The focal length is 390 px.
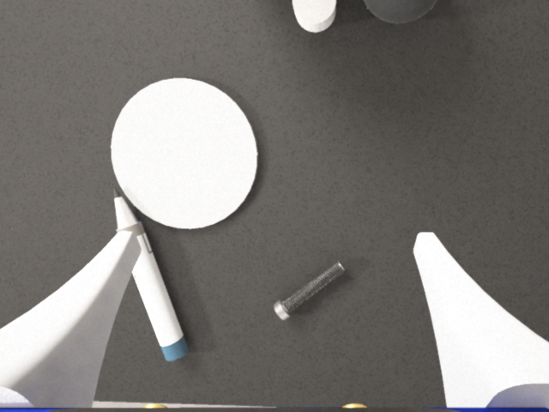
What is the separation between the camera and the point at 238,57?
22.7cm

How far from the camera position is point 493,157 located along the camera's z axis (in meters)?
0.21

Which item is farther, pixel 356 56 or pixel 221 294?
pixel 221 294

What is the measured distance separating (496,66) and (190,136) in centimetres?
18.0

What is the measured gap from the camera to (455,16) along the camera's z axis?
8.08 inches

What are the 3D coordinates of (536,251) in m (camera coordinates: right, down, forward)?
(0.157, 0.027, 0.219)

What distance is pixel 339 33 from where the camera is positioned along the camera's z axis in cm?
21.6

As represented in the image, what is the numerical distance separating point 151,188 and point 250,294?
0.299 ft

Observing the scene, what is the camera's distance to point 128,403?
804mm

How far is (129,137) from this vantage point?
0.790 feet

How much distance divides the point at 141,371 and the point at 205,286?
78 mm

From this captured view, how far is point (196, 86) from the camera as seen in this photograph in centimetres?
22.9

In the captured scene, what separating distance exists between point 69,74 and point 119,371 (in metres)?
0.20

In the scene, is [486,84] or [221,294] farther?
[221,294]

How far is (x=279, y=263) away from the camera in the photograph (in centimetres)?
24.5

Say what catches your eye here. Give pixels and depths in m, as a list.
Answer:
- marker [152, 286]: 0.245 m
- bolt [307, 291]: 0.235 m
- coaster [184, 153]: 0.237 m
- cap [315, 14]: 0.201 m

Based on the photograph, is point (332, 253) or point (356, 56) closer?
point (356, 56)

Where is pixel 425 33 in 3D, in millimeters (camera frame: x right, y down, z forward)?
(85, -96, 209)
